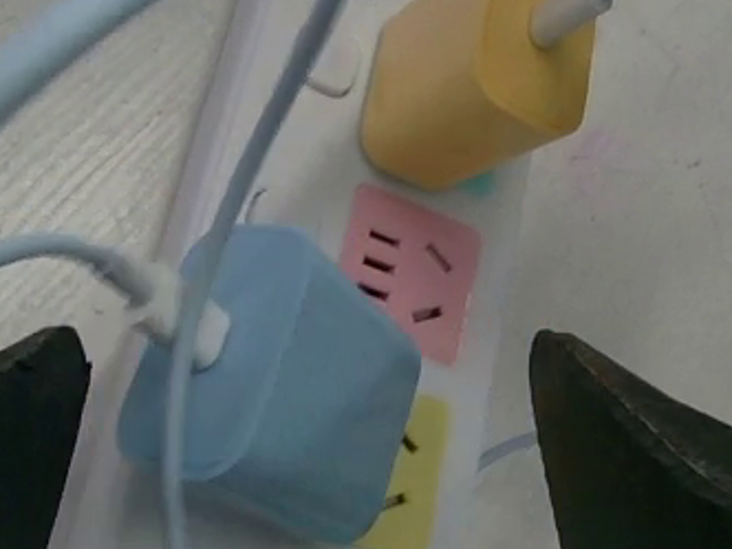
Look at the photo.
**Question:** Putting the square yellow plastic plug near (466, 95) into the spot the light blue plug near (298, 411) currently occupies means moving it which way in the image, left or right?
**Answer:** Left.

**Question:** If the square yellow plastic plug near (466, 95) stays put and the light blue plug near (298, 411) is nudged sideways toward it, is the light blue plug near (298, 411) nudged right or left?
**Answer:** Right.

